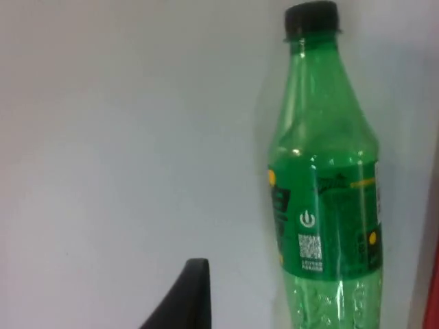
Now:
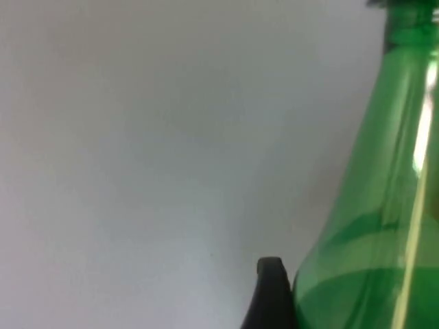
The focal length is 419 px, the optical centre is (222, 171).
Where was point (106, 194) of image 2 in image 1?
[221, 127]
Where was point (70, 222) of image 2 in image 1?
[201, 144]
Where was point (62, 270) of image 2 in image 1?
[196, 173]
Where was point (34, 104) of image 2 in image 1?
[184, 76]
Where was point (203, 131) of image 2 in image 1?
[277, 89]
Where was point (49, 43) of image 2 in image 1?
[193, 41]
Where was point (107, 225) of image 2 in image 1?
[221, 146]
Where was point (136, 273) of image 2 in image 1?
[238, 175]
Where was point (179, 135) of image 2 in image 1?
[263, 92]
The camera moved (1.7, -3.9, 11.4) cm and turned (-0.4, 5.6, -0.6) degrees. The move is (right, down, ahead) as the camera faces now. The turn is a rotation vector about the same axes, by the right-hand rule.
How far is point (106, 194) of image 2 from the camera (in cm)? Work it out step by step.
Same point in image 1: (221, 127)
Lens distortion: small
Without the rotation = (221, 127) rotated by (0.4, -5.6, 0.6) degrees = (180, 124)
Disparity in x = 180 − 106 = 74 px
Pixels from centre = 180 − 222 = -42 px
Depth = (focal length × move right − pixels from centre × move ahead) / disparity = (419 × 1.7 − (-42) × 11.4) / 74 = (712.3 − (-478.8)) / 74 = 1191.1 / 74 = 16.1 cm
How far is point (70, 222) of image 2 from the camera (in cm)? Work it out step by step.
Same point in image 1: (201, 144)
Lens distortion: small
Without the rotation = (201, 144) rotated by (0.4, -5.6, 0.6) degrees = (160, 140)
Disparity in x = 160 − 70 = 90 px
Pixels from centre = 160 − 222 = -62 px
Depth = (focal length × move right − pixels from centre × move ahead) / disparity = (419 × 1.7 − (-62) × 11.4) / 90 = (712.3 − (-706.8)) / 90 = 1419.1 / 90 = 15.8 cm
